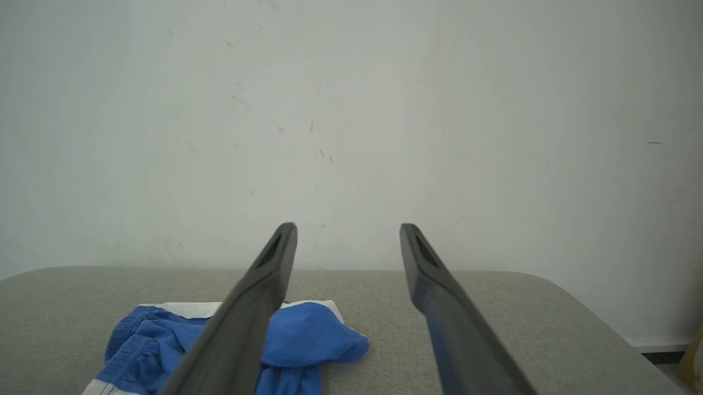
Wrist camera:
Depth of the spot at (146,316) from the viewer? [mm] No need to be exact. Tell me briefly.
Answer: The depth of the spot at (146,316) is 304 mm.
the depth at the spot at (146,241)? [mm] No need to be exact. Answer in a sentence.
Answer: The spot at (146,241) lies at roughly 654 mm from the camera.
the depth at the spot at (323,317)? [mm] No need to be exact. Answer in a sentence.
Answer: The camera is separated from the spot at (323,317) by 284 mm.
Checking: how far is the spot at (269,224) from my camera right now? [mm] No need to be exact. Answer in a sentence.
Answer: The spot at (269,224) appears at a camera distance of 611 mm.
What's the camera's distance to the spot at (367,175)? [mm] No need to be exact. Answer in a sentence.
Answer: From the lens, the spot at (367,175) is about 557 mm away.
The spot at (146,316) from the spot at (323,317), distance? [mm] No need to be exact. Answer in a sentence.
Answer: As the crow flies, the spot at (146,316) to the spot at (323,317) is 206 mm.
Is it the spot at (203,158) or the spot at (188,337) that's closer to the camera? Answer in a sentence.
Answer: Of the spot at (188,337) and the spot at (203,158), the one nearer the lens is the spot at (188,337).
